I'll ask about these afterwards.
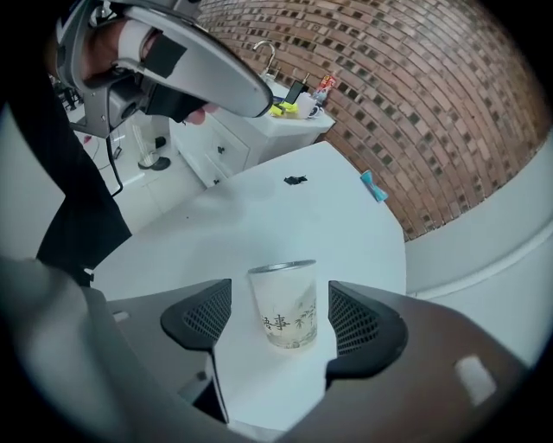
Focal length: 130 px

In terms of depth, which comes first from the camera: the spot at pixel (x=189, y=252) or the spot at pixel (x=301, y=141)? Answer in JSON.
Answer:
{"value": "spot at pixel (x=189, y=252)"}
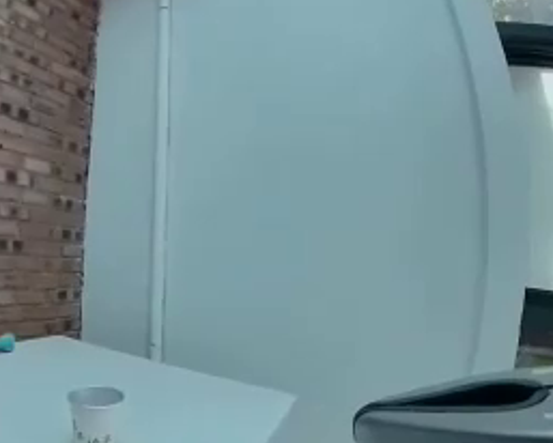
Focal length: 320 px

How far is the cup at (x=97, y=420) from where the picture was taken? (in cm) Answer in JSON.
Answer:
{"value_cm": 28.4}
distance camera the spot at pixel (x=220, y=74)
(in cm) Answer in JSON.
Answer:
{"value_cm": 106.6}
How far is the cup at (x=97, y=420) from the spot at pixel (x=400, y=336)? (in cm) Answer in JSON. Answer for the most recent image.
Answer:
{"value_cm": 73.8}
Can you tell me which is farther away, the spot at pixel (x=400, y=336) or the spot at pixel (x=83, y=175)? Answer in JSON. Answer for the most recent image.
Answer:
{"value": "spot at pixel (x=83, y=175)"}
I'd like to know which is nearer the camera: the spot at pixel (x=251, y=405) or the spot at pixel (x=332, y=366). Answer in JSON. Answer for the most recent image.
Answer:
{"value": "spot at pixel (x=251, y=405)"}
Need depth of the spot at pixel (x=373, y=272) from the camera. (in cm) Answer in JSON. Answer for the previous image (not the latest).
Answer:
{"value_cm": 26.5}
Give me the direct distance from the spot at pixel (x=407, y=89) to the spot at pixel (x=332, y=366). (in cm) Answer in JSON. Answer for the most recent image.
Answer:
{"value_cm": 74.8}
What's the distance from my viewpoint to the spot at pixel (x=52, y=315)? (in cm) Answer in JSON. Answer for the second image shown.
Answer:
{"value_cm": 96.0}
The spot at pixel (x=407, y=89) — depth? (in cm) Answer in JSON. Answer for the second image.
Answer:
{"value_cm": 90.4}
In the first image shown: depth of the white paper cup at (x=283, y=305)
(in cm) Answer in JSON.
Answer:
{"value_cm": 9.8}
